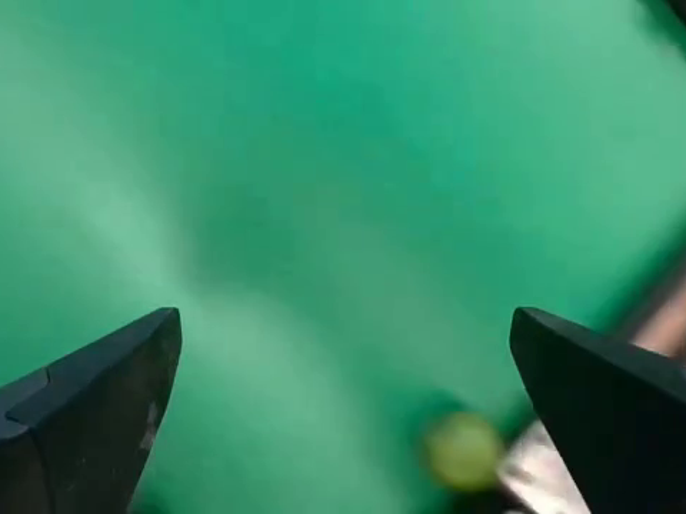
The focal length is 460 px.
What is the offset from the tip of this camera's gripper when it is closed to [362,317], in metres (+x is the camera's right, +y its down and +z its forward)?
(0.009, 0.024, 0.214)

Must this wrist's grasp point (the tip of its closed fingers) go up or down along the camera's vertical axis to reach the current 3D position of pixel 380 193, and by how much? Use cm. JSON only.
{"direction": "up", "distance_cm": 6.2}

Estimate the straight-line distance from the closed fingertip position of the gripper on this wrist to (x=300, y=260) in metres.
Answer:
0.204

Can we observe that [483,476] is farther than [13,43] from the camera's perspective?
Yes

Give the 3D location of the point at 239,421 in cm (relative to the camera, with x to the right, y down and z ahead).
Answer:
(-7.0, 11.2, 30.9)

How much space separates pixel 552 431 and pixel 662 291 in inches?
13.64

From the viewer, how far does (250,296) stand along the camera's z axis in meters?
0.303

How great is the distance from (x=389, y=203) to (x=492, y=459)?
18.8cm

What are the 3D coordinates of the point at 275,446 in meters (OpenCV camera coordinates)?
(-0.047, 0.131, 0.317)

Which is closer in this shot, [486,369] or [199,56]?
[199,56]

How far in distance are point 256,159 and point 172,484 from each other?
0.736 feet

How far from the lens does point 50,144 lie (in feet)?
0.888

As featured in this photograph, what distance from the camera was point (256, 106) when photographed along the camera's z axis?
0.294 meters

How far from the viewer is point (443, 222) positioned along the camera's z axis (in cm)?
33.1

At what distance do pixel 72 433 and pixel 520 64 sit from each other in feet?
1.159

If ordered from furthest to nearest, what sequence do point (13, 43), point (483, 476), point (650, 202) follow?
1. point (650, 202)
2. point (483, 476)
3. point (13, 43)

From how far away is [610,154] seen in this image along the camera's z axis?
0.354 meters

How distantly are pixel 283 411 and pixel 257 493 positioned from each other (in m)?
0.059

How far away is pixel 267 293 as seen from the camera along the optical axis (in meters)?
0.306

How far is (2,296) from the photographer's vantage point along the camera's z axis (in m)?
0.275

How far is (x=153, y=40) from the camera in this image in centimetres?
27.8

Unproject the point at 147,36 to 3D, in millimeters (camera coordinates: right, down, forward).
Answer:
(-121, -136, 278)

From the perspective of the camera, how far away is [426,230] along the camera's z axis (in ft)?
1.079

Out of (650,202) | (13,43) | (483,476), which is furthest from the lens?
(650,202)

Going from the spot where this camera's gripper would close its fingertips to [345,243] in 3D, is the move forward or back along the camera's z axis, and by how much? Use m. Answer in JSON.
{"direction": "forward", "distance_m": 0.206}

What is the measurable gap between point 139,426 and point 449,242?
27.8 centimetres
